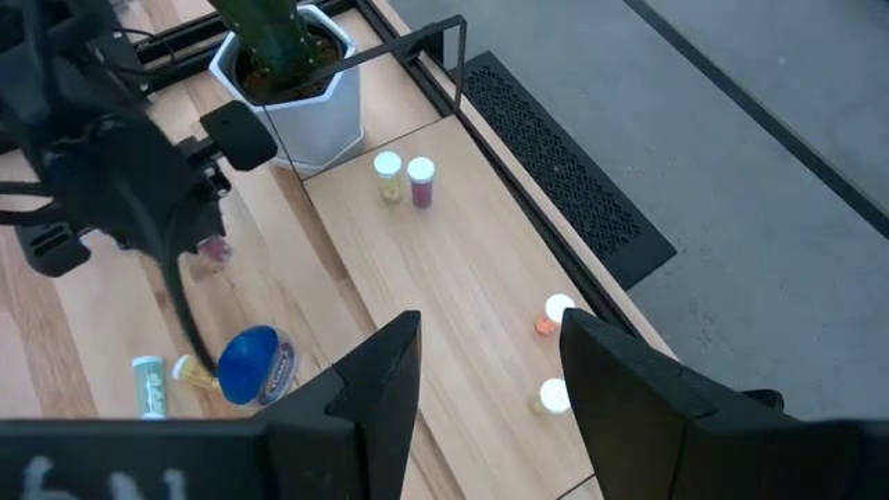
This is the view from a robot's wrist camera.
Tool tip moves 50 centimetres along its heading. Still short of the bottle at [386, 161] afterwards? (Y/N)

N

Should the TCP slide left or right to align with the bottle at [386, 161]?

Easy: left.

